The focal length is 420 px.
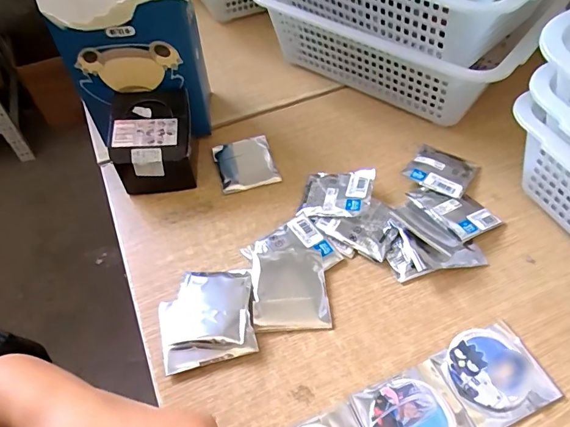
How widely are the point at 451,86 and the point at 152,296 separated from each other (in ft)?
1.280

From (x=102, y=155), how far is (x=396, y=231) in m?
0.366

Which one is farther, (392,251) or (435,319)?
(392,251)

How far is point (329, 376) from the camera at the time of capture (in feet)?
1.143

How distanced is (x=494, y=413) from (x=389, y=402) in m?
0.079

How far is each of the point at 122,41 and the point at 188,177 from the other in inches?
6.04

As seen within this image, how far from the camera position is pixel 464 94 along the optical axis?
483 millimetres

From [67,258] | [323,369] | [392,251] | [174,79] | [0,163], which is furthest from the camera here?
[0,163]

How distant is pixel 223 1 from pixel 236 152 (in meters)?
0.337

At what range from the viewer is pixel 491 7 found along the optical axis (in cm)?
38.8

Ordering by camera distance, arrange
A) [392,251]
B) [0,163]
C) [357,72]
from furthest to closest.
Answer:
1. [0,163]
2. [357,72]
3. [392,251]

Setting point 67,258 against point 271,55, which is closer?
point 271,55

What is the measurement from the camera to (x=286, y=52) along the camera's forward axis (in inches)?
24.55

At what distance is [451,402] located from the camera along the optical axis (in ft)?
1.068

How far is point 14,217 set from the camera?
1537mm

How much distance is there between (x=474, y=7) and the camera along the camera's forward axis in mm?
392

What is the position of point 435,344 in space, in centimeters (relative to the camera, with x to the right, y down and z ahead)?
(12.9, 11.3, 36.1)

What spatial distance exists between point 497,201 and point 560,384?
0.632 ft

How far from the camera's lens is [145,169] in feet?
1.474

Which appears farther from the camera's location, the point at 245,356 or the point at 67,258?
the point at 67,258

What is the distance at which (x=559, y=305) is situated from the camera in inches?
14.94

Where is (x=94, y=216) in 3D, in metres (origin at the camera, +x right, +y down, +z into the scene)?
(-0.624, 0.011, 1.380)

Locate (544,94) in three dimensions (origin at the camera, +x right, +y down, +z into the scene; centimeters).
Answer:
(22.8, -10.5, 37.2)
